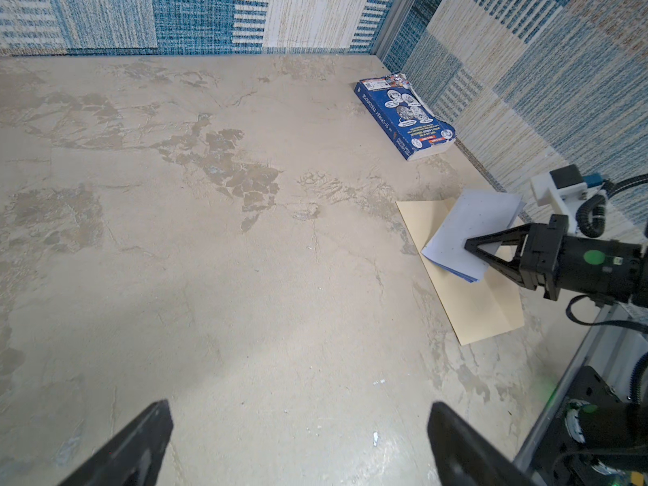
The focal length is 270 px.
[request] Tell me the sideways offset of the letter near x=469, y=223 relative to the end effector. In millimetres, please. Leave out the unit. Positive means right.
[reply] 258
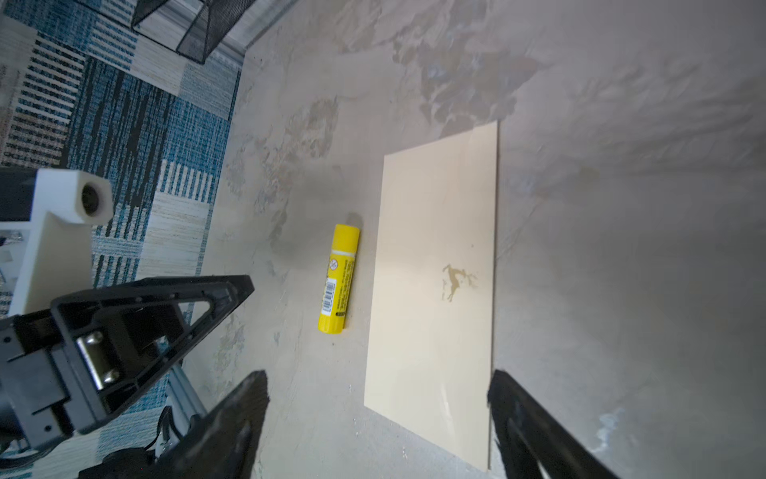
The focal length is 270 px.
[request] Tell me the sideways offset of the yellow glue stick relative to the end effector. In millimetres, please. Leave out the unit. Positive means right.
[reply] -35
